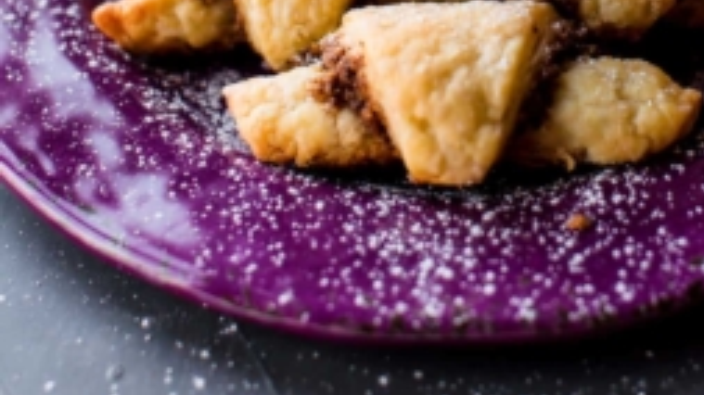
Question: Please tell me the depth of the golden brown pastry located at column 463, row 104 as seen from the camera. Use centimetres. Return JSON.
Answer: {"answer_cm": 35.1}

